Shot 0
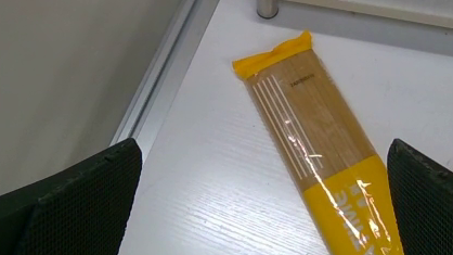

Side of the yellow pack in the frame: right.
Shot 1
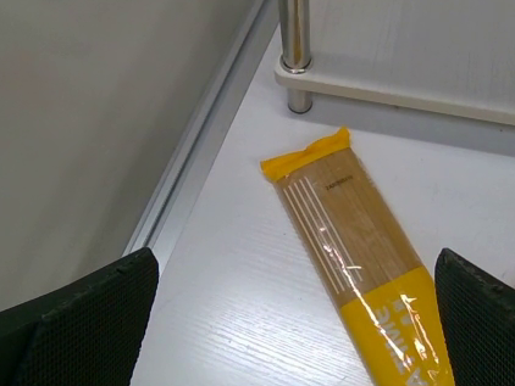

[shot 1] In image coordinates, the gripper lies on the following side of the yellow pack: left.
